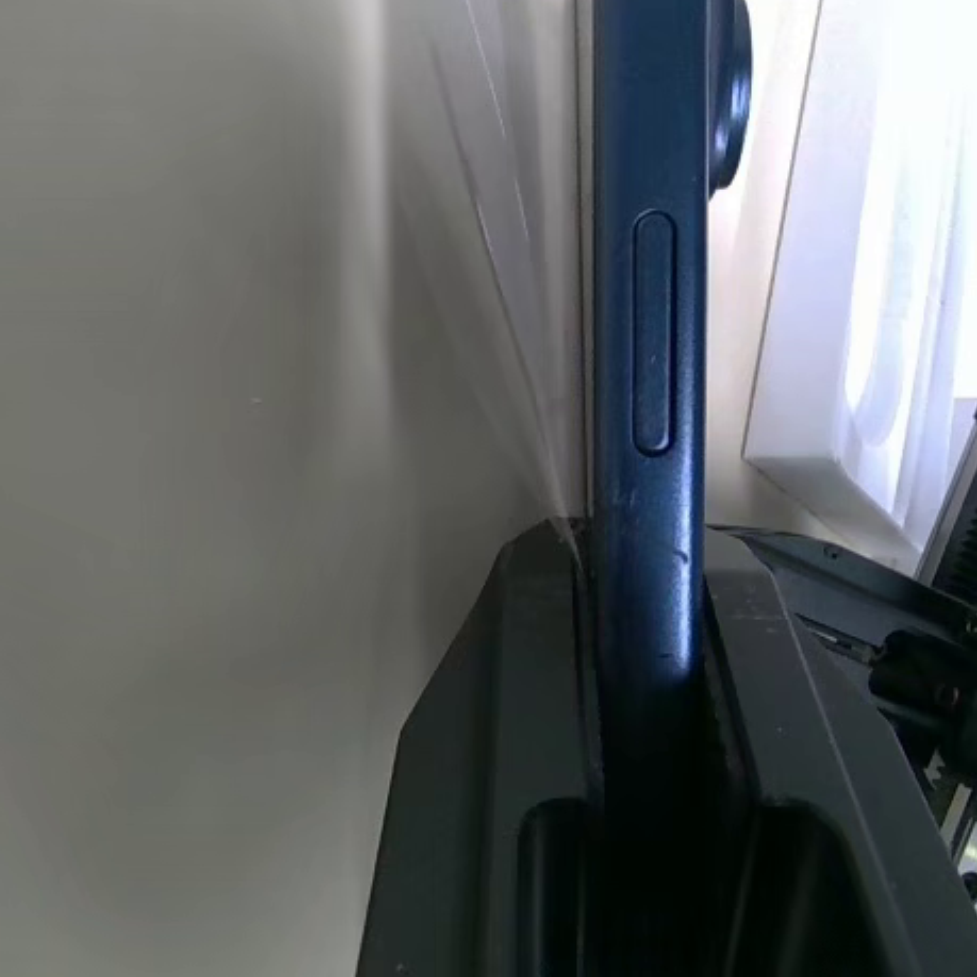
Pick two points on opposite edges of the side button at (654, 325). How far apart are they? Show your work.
Actual span ≈ 2.0 cm
Edges: (654, 211), (654, 454)
Span in the image = 454 − 211 = 243 px
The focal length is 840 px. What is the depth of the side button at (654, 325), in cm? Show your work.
Distance = focal length × actual span / span in the image = 840 × 2.0 / 243 = 6.9 cm
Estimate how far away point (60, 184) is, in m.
0.078
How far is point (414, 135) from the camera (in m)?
0.108
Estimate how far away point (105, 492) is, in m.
0.083
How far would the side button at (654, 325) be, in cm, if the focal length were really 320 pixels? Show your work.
Distance = focal length × actual span / span in the image = 320 × 2.0 / 243 = 2.6 cm
